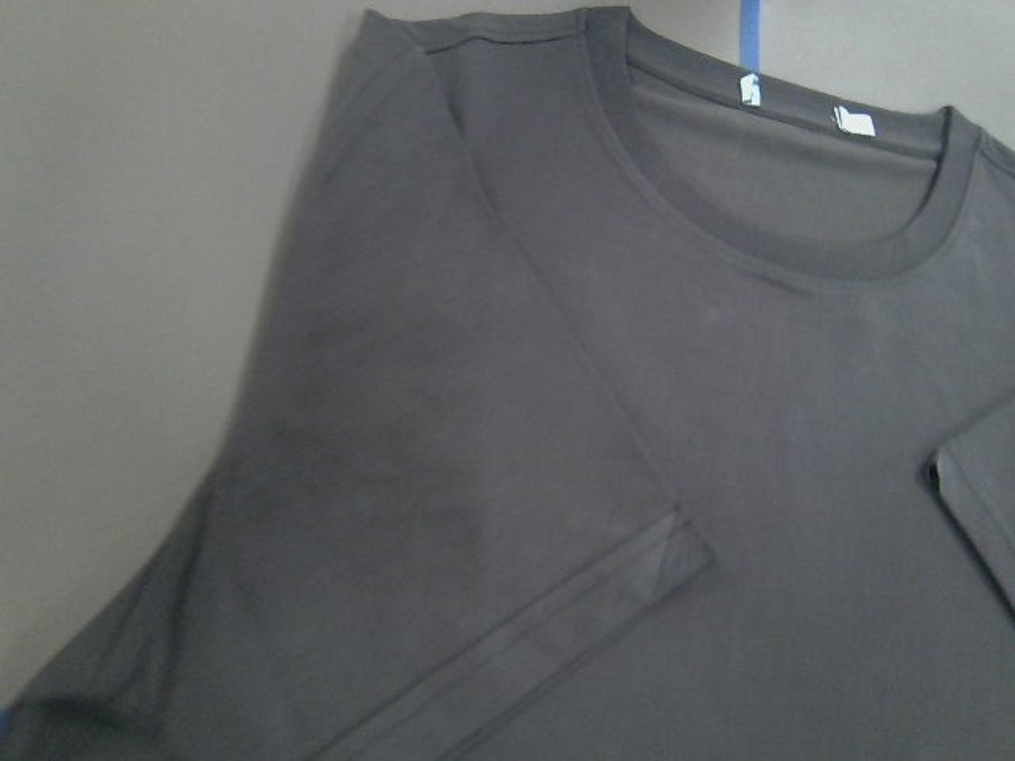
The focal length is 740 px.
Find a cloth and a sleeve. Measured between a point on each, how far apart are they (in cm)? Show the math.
Cloth: at (614, 458), depth: about 26.5 cm
Sleeve: at (432, 514), depth: about 24.3 cm
Difference in the image plane: about 6.5 cm
Depth difference = 26.5 - 24.3 = 2.2 cm
Total distance = sqrt(difference in the image plane^2 + depth difference^2) = sqrt(6.5^2 + 2.2^2) = 6.9 cm
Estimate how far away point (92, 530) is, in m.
0.218
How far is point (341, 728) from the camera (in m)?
0.217
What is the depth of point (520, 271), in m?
0.279
